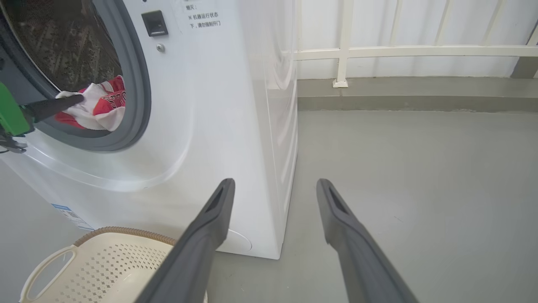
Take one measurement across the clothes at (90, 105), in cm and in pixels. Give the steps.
Real size ≈ 7.2 cm
Edge pixels: (85, 88), (98, 130)
Size in pixels = √((98 − 85)² + (130 − 88)²) = 44 px
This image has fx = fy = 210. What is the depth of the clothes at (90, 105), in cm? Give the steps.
Depth = focal length × real size ÷ size in pixels = 210 × 7.2 ÷ 44 = 34.4 cm
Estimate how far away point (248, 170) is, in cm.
28.3
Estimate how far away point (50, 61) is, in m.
0.438
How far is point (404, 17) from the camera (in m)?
0.868
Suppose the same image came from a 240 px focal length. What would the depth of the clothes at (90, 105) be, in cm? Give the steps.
Depth = focal length × real size ÷ size in pixels = 240 × 7.2 ÷ 44 = 39.3 cm
